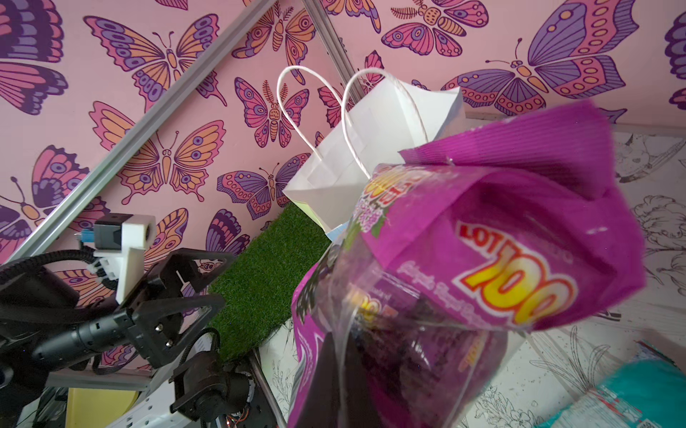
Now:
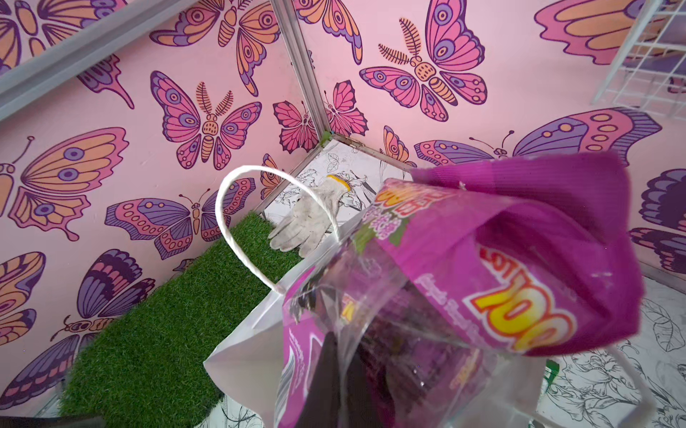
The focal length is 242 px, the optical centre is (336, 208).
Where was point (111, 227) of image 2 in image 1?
[220, 192]
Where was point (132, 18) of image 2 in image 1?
[221, 44]
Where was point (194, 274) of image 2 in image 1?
[275, 226]
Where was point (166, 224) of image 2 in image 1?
[253, 191]
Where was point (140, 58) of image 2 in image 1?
[227, 70]
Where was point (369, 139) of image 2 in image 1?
hidden
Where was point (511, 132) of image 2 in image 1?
[520, 40]
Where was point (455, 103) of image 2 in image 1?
[463, 33]
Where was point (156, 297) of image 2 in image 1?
[252, 246]
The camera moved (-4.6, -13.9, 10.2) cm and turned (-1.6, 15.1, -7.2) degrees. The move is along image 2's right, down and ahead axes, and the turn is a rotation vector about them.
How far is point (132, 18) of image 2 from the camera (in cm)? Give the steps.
Same point in image 1: (221, 44)
Lens distortion: small, but non-square pixels can throw off triangulation
Estimated depth ≈ 34.2 cm
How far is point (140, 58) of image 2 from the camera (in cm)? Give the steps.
Same point in image 1: (227, 70)
Lens distortion: small, but non-square pixels can throw off triangulation
Estimated depth ≈ 38.3 cm
